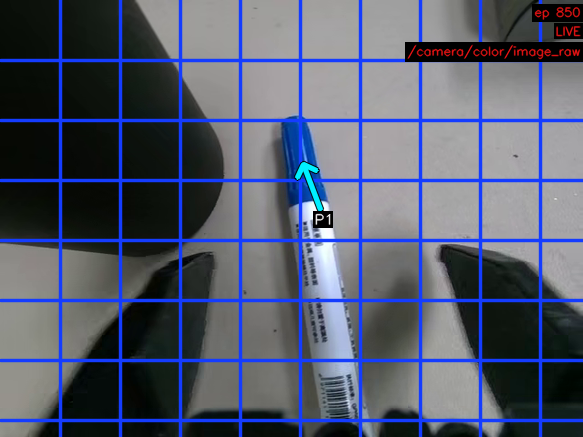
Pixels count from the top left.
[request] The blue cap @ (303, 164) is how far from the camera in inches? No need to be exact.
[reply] 5
